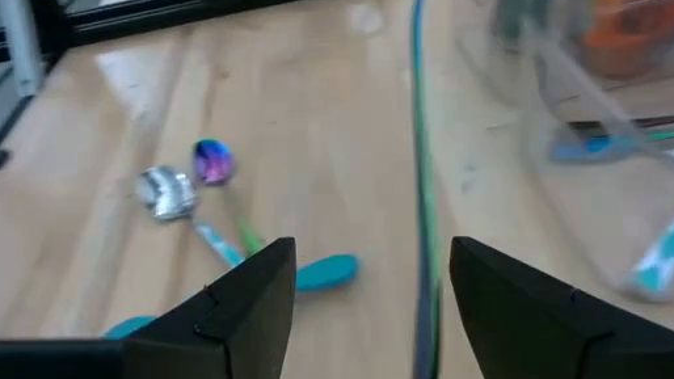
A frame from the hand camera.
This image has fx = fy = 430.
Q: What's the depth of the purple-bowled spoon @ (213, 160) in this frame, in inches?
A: 13.3
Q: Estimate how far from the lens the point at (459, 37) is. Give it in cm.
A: 41.8
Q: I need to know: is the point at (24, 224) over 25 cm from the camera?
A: Yes.
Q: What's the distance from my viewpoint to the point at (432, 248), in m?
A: 0.269
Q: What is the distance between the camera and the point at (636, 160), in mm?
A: 289
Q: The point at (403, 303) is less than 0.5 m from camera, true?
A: Yes.
